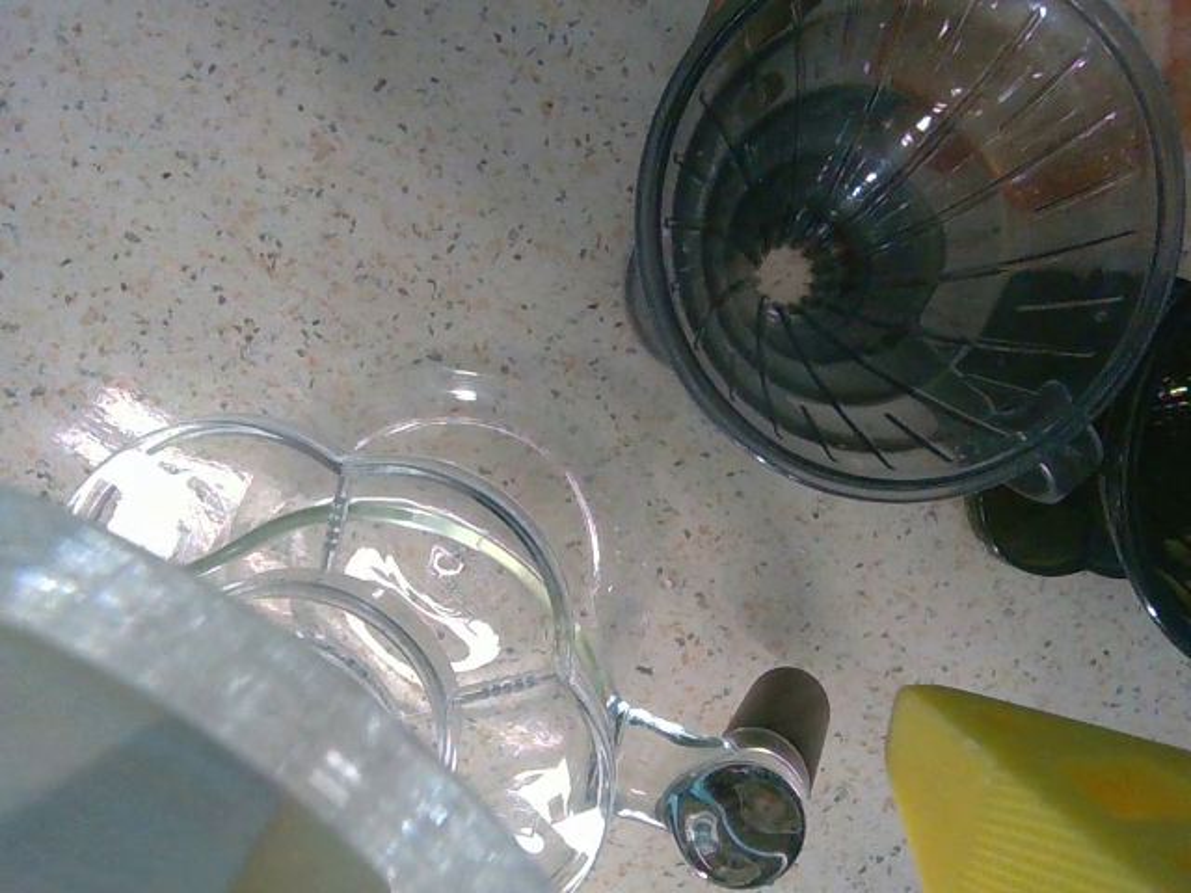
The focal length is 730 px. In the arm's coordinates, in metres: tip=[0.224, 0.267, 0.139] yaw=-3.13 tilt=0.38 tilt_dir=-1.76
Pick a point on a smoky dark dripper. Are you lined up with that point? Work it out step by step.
Smoky dark dripper: at (894, 242)
Spot straight below the gripper: (573, 532)
Error right in the picture ≈ 0.085 m
Error up in the picture ≈ 0.080 m
Picture right, in the arm's axes = (cos(yaw), sin(yaw)) = (cos(-3.13), sin(-3.13)) = (-1.000, -0.012)
Picture up, in the arm's axes = (-sin(yaw), cos(yaw)) = (0.012, -1.000)
Move = error right * picture right + error up * picture up = 0.085 * (-1.000, -0.012) + 0.080 * (0.012, -1.000) = (-0.084, -0.081) m
Target = tip + move = (0.224, 0.267) + (-0.084, -0.081) = (0.140, 0.186) m
Distance to move = sqrt((-0.084)^2 + (-0.081)^2) = 0.117 m
Lined up (within 0.02 m)? 0.117 >= 0.02, so no
